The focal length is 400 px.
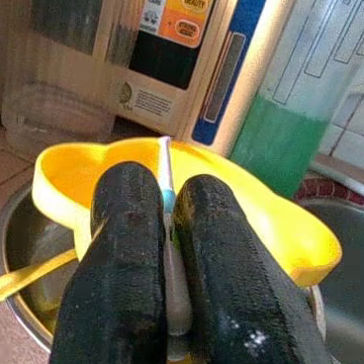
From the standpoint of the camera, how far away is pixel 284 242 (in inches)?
8.78

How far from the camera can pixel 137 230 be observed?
7.1 centimetres

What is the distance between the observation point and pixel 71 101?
0.996ft

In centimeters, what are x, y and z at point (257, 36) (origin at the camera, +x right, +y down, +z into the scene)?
(5.3, -10.3, 28.4)

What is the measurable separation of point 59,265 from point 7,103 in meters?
0.167

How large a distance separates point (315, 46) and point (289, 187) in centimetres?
11.1

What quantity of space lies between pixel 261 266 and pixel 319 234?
0.557 feet

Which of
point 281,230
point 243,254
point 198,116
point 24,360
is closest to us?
point 243,254

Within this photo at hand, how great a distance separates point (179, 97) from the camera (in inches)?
12.49

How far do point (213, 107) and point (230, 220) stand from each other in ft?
0.806

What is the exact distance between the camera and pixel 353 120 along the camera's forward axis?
0.469 meters

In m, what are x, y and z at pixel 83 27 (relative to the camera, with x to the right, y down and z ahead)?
(-0.070, -0.111, 0.274)

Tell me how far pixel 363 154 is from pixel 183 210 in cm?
44.0

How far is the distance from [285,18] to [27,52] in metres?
0.184

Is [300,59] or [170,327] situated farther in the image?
[300,59]

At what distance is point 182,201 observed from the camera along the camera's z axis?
0.097 m

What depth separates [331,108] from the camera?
293 millimetres

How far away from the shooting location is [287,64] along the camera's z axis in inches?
11.14

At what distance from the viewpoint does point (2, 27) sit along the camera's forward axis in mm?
252

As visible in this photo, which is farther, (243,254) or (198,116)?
(198,116)

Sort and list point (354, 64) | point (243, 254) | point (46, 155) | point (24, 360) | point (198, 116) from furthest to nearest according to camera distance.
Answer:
point (198, 116)
point (354, 64)
point (46, 155)
point (24, 360)
point (243, 254)

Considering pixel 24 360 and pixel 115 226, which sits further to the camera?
pixel 24 360

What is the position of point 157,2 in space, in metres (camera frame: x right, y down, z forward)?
(-0.018, -0.135, 0.292)
